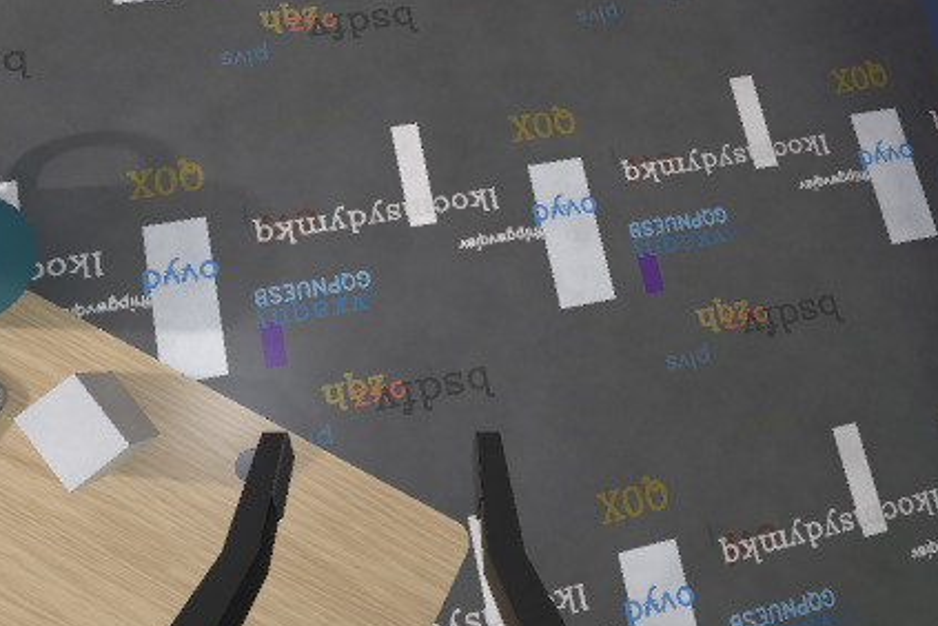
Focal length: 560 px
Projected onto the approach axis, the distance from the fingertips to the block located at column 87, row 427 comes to 0.111 m.
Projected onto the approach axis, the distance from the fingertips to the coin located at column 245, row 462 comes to 0.127 m.
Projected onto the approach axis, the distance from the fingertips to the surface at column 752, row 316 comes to 0.233 m.
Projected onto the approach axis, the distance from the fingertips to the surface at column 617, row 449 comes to 0.151 m.
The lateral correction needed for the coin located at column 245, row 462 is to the left.
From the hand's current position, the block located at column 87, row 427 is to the left.
